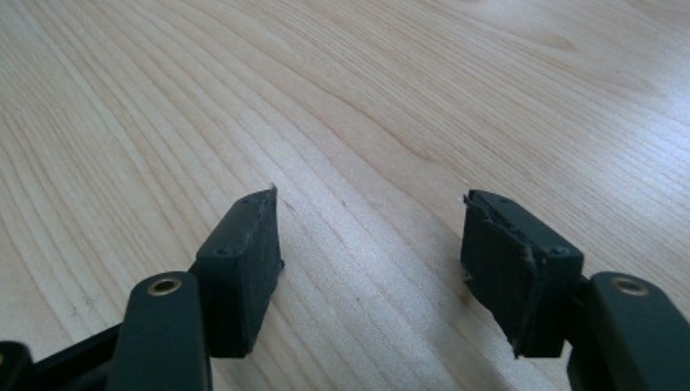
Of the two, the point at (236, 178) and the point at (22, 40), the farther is the point at (22, 40).
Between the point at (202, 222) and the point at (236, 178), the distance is 2 centimetres.
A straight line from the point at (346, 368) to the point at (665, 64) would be 18 centimetres long.
